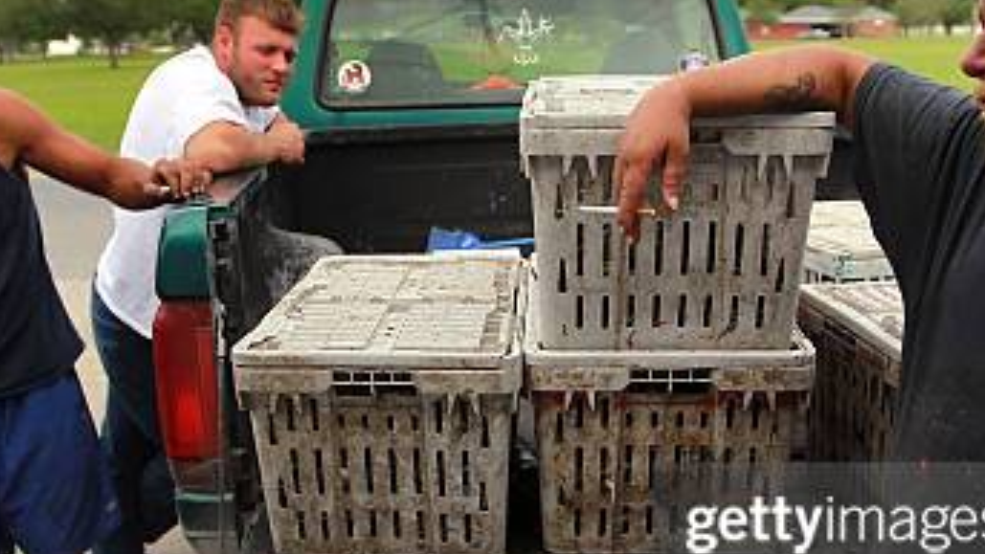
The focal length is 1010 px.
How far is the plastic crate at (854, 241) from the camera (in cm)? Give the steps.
Endpoints: (804, 270), (892, 270)
Actual span ≈ 23.4 cm
Span in pixels = 892 - 804 = 88 px
Depth = focal length × actual span / span in pixels = 1010 × 23.4 / 88 = 268.6 cm
